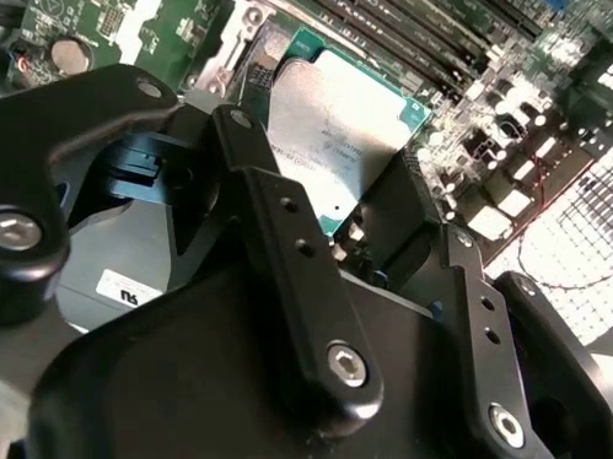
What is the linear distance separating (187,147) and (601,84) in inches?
10.18

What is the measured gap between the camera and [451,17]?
264 millimetres

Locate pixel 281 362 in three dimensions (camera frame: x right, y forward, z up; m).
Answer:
(-0.003, 0.069, -0.019)

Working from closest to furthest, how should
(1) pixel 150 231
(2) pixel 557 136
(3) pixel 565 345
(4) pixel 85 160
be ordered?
1. (4) pixel 85 160
2. (3) pixel 565 345
3. (1) pixel 150 231
4. (2) pixel 557 136

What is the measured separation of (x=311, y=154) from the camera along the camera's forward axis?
0.154 m

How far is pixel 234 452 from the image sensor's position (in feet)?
0.191

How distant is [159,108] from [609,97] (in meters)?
0.255

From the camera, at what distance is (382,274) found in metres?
0.142

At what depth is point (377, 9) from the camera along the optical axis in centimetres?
26.1

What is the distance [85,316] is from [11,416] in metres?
0.154

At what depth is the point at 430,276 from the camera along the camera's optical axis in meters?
0.118

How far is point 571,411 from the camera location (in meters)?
0.103

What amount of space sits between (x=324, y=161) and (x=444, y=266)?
0.057m

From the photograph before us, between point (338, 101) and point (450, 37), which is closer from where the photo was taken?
point (338, 101)

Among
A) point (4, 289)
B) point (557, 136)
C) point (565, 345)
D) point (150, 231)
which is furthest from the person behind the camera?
point (557, 136)

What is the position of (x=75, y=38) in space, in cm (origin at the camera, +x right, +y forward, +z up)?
(-13.0, 26.6, 10.7)

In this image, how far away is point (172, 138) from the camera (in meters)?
0.106

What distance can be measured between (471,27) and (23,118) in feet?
0.825

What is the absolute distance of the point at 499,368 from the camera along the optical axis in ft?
0.285

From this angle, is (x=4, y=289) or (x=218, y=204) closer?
(x=4, y=289)

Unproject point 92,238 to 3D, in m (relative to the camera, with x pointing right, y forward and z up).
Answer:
(-0.107, 0.240, -0.005)

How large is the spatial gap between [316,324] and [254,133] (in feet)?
0.190

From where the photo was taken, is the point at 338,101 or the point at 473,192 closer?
the point at 338,101
